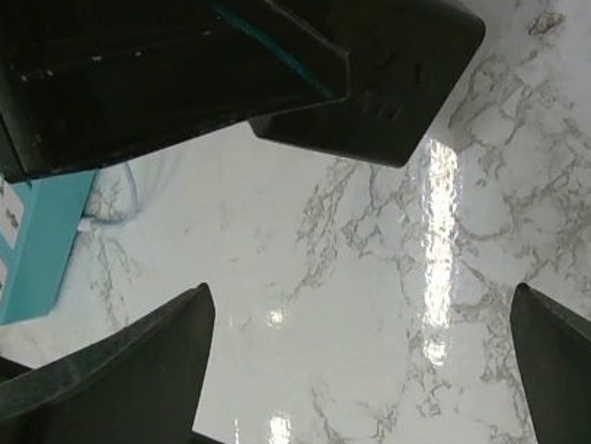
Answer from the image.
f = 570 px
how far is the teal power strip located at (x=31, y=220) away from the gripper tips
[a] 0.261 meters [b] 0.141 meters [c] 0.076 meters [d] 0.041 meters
a
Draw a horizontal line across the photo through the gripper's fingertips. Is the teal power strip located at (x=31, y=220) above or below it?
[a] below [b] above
b
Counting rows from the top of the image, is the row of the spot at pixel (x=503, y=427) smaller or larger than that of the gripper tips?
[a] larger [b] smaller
a
